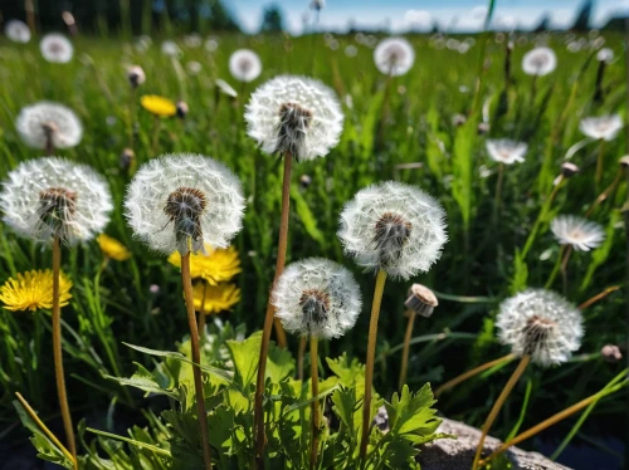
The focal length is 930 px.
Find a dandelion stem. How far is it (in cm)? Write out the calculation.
Position in the image: (272, 309)
Edges: (257, 465), (289, 156)
Apparent span = √((289 - 257)² + (465 - 156)²) = 311 px
Real span ≈ 12.5 cm
Distance from the camera = focal length × real span / apparent span = 930 × 12.5 / 311 = 37.4 cm
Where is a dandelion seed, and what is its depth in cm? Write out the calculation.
Position in the image: (184, 204)
Edges: (125, 202), (243, 204)
Apparent span = √((243 - 125)² + (204 - 202)²) = 118 px
Real span ≈ 4.6 cm
Distance from the camera = focal length × real span / apparent span = 930 × 4.6 / 118 = 36.3 cm
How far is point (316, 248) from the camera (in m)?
0.56
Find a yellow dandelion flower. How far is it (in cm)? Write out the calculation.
Position in the image: (211, 264)
Edges: (169, 262), (239, 265)
Apparent span = √((239 - 169)² + (265 - 262)²) = 70 px
Real span ≈ 3.7 cm
Distance from the camera = focal length × real span / apparent span = 930 × 3.7 / 70 = 49.2 cm
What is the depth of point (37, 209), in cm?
38.7
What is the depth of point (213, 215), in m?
0.36
